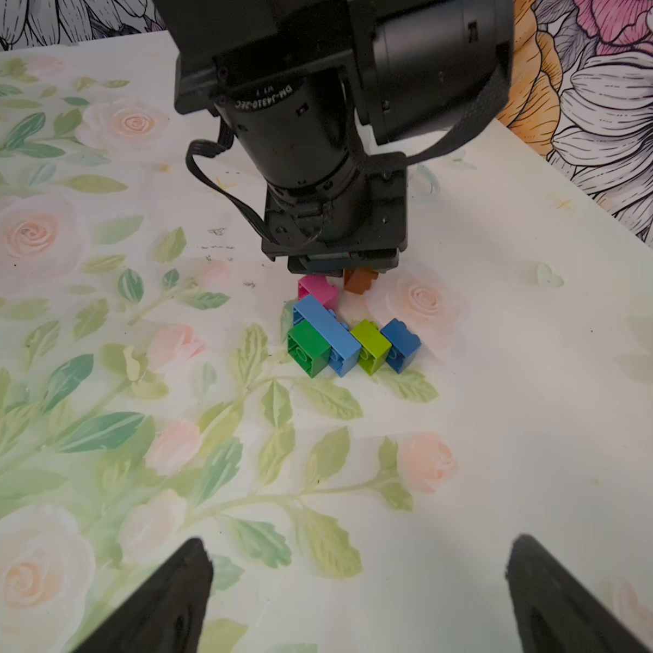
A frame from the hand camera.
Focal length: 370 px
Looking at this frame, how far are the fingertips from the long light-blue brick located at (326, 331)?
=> Approximately 21.7 centimeters
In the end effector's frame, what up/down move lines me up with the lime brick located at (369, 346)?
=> Down: 5.3 centimeters
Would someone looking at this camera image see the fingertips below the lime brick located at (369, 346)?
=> Yes
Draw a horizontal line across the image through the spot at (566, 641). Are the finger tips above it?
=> Yes
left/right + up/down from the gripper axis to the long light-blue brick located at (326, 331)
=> Left: 2.9 centimeters and down: 4.1 centimeters
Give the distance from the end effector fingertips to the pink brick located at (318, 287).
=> Approximately 25.4 centimeters
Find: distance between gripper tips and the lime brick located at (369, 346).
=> Approximately 21.6 centimeters
